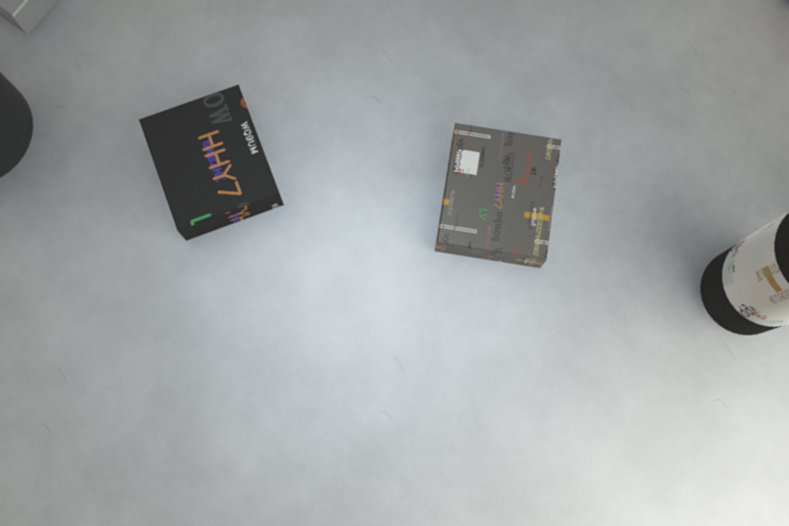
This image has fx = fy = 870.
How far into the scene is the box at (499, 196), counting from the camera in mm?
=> The camera is 579 mm from the box at (499, 196).
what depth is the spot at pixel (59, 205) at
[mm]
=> 600 mm from the camera.
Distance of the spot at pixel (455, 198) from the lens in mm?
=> Somewhere near 578 mm.
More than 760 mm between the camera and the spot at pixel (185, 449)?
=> No.
